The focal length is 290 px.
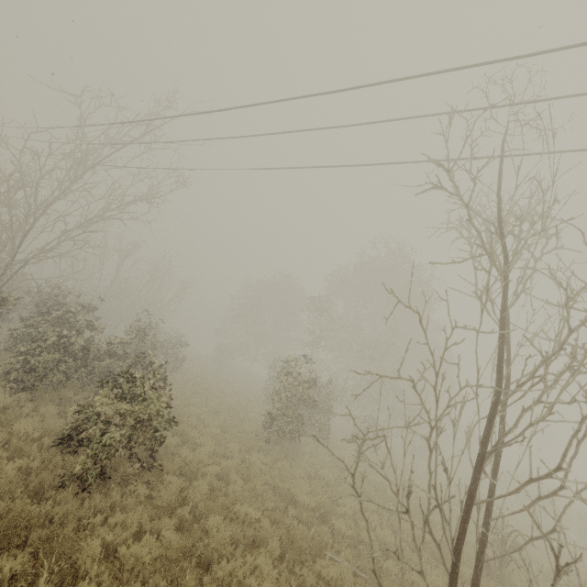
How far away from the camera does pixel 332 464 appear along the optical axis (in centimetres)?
1277

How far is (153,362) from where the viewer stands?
10695 mm

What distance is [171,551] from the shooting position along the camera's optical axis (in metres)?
4.65

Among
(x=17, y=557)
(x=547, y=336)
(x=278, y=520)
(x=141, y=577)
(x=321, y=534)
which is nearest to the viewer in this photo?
(x=17, y=557)

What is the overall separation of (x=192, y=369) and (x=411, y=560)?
21.1 meters

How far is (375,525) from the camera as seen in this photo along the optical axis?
29.7ft

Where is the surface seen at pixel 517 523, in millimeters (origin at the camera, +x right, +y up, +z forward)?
(11079, -11351, 14500)

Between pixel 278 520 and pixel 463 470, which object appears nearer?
pixel 278 520

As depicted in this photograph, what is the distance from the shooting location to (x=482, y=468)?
4348 millimetres

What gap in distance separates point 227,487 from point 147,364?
5.06 metres

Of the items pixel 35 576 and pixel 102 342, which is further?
pixel 102 342

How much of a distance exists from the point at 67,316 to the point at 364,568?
13472 mm

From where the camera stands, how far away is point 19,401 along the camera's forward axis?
28.4ft

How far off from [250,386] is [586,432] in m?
27.1

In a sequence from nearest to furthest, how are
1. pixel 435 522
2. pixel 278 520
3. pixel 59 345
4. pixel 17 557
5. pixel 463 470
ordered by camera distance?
1. pixel 17 557
2. pixel 278 520
3. pixel 59 345
4. pixel 435 522
5. pixel 463 470

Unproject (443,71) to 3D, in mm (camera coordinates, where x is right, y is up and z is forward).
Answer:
(3365, 4970, 6586)

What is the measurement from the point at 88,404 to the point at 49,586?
10.4 ft

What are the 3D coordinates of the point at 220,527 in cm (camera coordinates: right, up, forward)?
(-149, -478, 598)

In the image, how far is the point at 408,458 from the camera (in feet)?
66.7

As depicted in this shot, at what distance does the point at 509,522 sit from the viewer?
1392 cm

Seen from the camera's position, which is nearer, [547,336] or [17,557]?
[17,557]

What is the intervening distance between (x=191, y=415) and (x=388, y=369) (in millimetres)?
16351

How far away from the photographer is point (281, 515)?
24.2ft
